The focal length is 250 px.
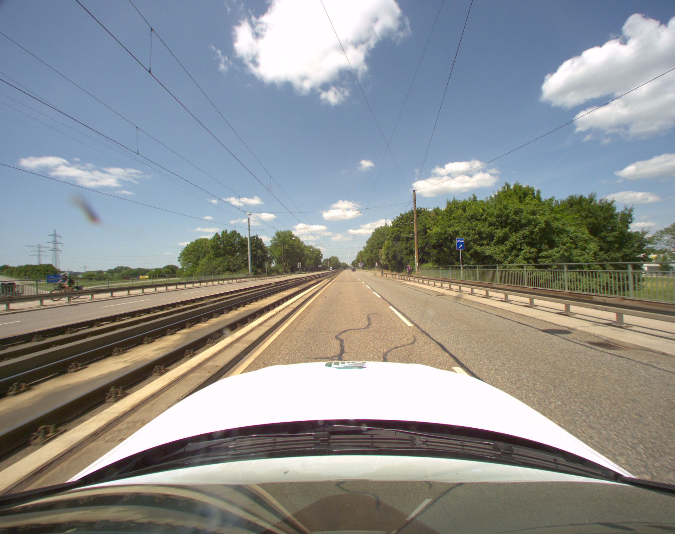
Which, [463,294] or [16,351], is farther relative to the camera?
[463,294]

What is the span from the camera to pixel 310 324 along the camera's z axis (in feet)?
22.2

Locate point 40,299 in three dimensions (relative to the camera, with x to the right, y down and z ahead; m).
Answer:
(-15.89, 1.76, 13.31)

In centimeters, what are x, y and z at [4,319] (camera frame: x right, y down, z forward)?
(-1380, 215, 1031)

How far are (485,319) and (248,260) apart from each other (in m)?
63.2

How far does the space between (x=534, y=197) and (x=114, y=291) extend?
34625mm

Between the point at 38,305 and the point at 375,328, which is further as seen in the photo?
the point at 38,305

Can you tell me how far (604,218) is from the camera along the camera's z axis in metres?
33.3

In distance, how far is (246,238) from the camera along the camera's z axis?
5647 centimetres

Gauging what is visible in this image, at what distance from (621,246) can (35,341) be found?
52389 millimetres

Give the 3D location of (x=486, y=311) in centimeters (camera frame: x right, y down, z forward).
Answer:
(466, 147, 814)

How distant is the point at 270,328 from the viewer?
6.04 m

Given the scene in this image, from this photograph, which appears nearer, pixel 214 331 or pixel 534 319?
pixel 214 331

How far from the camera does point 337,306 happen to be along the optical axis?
383 inches

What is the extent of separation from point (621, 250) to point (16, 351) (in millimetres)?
51899

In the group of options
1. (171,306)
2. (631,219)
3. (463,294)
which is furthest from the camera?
(631,219)

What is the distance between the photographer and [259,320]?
6.79 meters

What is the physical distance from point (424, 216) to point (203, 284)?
102ft

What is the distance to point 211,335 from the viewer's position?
540 cm

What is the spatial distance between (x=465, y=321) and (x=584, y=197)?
146ft

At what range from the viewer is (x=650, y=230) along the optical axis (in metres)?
31.4

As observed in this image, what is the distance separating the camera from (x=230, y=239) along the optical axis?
53.7 m

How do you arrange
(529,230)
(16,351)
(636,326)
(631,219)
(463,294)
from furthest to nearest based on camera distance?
(631,219) → (529,230) → (463,294) → (636,326) → (16,351)
